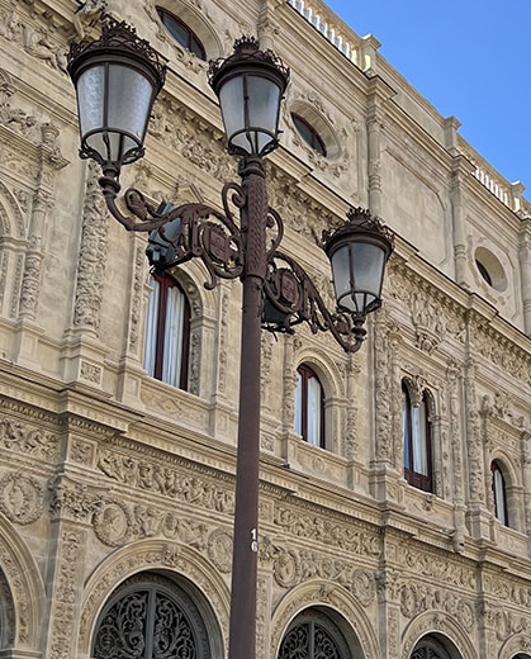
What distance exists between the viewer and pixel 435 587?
16.0 metres

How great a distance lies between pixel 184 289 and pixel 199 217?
700cm

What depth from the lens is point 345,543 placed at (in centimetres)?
1442

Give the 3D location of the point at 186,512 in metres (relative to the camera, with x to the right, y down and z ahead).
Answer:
(-0.95, 2.23, 12.07)

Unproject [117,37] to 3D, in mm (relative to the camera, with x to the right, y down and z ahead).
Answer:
(-938, -1864, 6613)

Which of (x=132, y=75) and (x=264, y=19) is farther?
(x=264, y=19)

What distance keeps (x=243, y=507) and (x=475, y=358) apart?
46.8 feet

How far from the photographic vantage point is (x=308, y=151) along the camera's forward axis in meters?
17.1

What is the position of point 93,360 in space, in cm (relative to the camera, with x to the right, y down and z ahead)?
(-196, 37, 1159)

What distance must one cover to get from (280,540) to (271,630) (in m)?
1.25

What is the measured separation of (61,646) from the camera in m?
10.3

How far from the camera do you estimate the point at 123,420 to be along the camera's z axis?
37.9ft

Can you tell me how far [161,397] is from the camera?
493 inches

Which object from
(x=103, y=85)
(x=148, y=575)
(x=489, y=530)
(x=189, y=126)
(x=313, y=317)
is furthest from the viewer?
(x=489, y=530)

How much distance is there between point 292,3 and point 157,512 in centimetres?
1062

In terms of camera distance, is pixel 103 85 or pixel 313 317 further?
pixel 313 317

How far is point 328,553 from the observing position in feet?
46.1

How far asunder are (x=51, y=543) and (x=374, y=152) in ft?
35.0

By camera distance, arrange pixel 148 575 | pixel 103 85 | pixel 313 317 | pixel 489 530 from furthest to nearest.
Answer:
pixel 489 530 → pixel 148 575 → pixel 313 317 → pixel 103 85

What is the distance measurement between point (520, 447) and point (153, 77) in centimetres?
1523

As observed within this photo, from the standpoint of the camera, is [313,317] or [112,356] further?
[112,356]

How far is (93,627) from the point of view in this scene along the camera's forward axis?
10.7 metres

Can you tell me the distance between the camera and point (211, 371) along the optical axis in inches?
526
